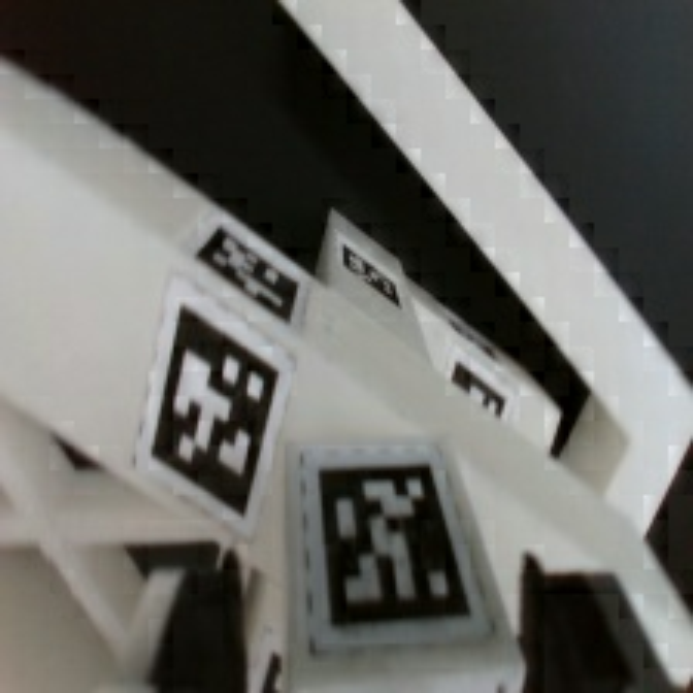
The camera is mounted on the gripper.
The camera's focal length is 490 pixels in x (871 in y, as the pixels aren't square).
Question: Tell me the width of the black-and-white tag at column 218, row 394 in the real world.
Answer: approx. 26 millimeters

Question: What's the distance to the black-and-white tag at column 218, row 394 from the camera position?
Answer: approx. 98 millimeters

